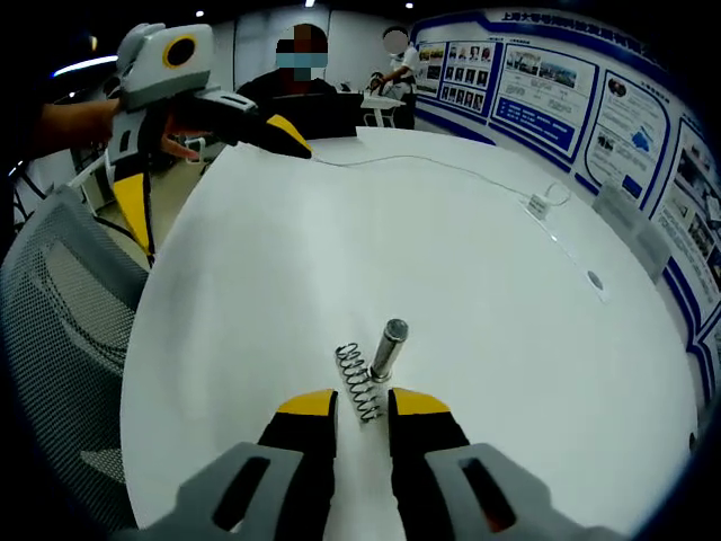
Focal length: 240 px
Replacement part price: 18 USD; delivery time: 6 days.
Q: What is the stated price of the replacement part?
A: The stated price of the replacement part is 18 USD.
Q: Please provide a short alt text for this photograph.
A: A gripper with yellow-tipped jaws is positioned near a metal spring and pin on a white table.
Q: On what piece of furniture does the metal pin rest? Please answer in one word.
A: Table
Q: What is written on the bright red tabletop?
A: The tabletop is white, not red.
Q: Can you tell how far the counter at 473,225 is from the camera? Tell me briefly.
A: About 282 mm from the camera.
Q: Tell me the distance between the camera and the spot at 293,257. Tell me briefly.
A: It's roughly 212 mm from the lens.
